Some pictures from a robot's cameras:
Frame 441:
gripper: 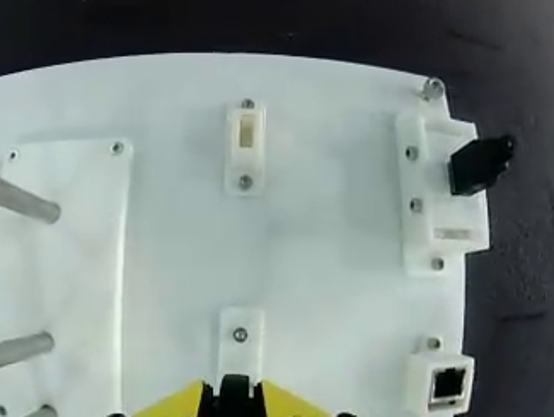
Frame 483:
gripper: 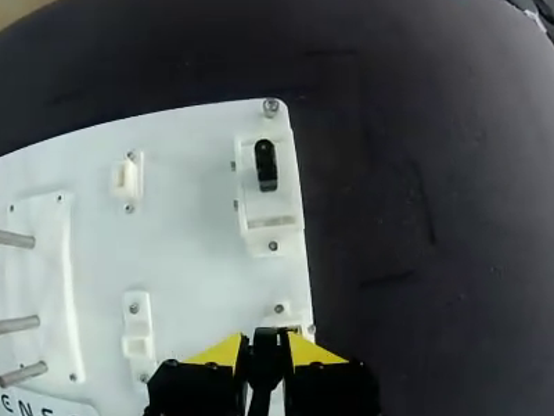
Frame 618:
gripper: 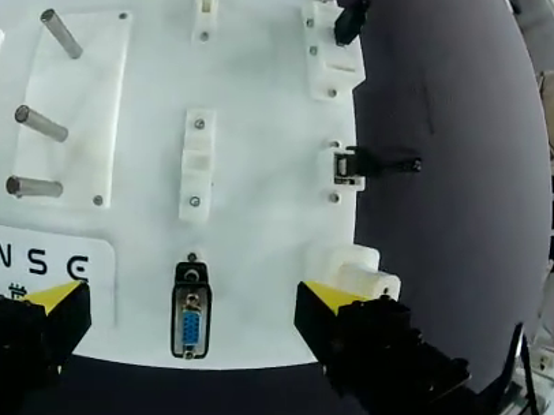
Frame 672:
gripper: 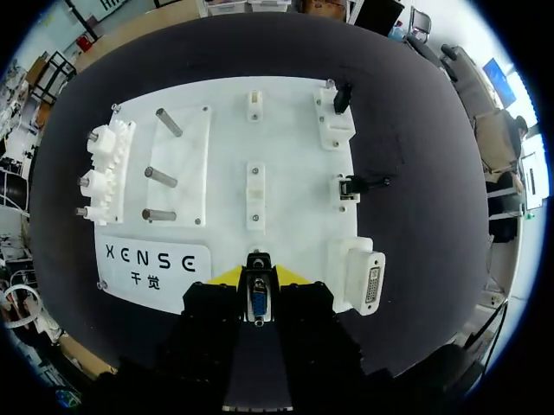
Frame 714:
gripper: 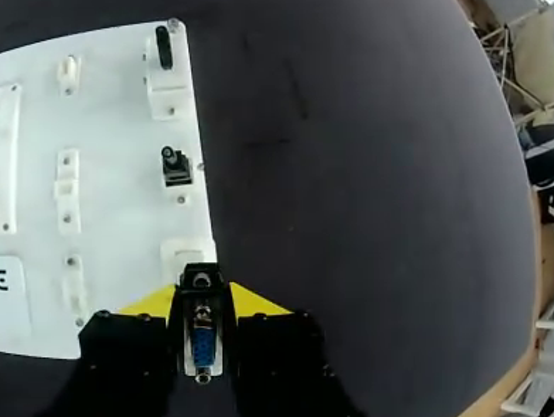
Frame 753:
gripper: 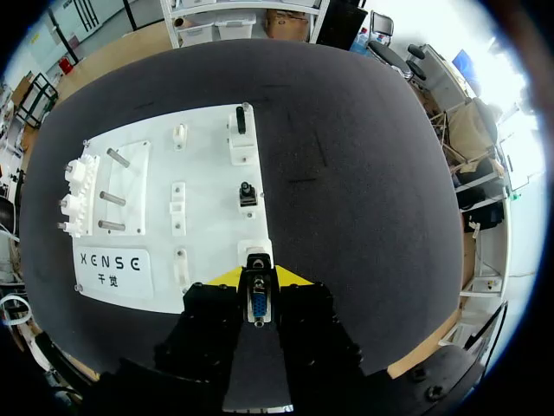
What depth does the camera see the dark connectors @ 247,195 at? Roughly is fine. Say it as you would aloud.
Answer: seventeen centimetres
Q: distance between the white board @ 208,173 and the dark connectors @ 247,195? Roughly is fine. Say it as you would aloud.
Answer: six centimetres
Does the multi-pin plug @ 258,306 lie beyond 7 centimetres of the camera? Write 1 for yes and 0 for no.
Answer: 1
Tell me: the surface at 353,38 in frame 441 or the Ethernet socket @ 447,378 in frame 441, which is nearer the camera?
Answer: the Ethernet socket @ 447,378 in frame 441
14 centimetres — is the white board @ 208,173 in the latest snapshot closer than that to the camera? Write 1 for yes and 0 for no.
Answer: 0
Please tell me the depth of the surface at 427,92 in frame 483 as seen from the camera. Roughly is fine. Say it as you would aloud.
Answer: nineteen centimetres
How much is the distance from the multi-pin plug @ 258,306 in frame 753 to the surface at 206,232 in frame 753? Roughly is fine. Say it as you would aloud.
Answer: eleven centimetres
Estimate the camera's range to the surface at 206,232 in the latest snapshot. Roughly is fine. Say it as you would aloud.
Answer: eighteen centimetres
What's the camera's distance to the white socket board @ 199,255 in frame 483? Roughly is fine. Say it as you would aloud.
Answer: fifteen centimetres
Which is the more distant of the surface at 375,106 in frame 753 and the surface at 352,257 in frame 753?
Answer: the surface at 375,106 in frame 753
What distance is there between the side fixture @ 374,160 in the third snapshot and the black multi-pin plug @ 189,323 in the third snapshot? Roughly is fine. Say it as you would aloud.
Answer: ten centimetres
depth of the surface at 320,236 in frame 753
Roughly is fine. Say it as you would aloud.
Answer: twenty centimetres
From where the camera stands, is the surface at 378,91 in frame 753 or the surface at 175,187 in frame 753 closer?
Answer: the surface at 175,187 in frame 753
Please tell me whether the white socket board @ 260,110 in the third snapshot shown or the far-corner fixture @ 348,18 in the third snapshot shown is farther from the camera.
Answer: the white socket board
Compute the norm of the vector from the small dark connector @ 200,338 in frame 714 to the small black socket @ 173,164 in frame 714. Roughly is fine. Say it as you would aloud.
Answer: ten centimetres
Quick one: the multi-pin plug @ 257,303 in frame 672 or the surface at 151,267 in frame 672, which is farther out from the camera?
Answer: the surface at 151,267 in frame 672
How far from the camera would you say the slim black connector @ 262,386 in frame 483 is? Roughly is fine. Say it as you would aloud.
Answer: nine centimetres
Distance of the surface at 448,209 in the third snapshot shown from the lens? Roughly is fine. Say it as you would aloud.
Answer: twenty-one centimetres
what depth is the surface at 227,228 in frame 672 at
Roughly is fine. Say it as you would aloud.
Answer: sixteen centimetres
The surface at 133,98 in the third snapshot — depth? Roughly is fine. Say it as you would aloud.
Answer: thirteen centimetres
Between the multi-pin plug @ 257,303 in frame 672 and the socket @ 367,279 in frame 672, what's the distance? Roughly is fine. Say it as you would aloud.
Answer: seven centimetres
